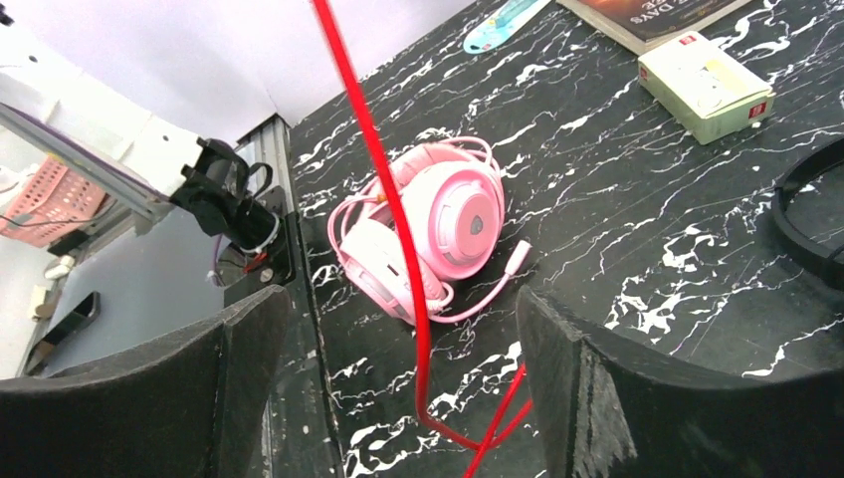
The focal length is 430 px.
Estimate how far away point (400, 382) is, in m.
0.380
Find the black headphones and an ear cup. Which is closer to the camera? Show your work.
Black headphones: at (810, 254), depth ~ 26.3 cm
Ear cup: at (449, 196), depth ~ 34.6 cm
Compare the depths: 26.3 < 34.6
Closer to the camera: black headphones
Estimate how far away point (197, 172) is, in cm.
47.3
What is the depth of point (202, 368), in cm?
8.6
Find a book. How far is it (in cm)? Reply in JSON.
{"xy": [640, 22], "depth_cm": 47.9}
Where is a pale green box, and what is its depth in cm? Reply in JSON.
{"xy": [716, 97], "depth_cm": 35.5}
